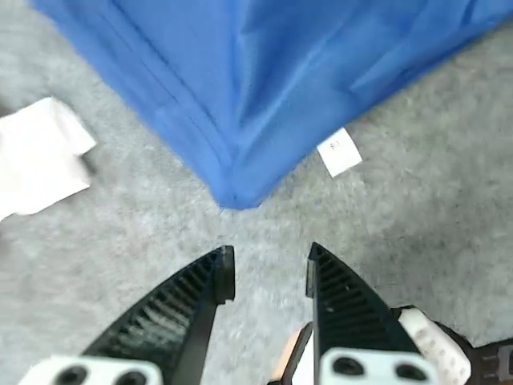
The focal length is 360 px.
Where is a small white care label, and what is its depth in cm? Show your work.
Location: (338, 153)
Edge pixels: (330, 136), (347, 169)
Span in the image = √((347 − 330)² + (169 − 136)²) = 37 px
Physical span ≈ 2.0 cm
Depth = focal length × physical span / span in the image = 360 × 2.0 / 37 = 19.5 cm
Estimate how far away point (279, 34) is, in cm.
15.5
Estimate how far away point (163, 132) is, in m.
0.176
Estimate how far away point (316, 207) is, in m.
0.195
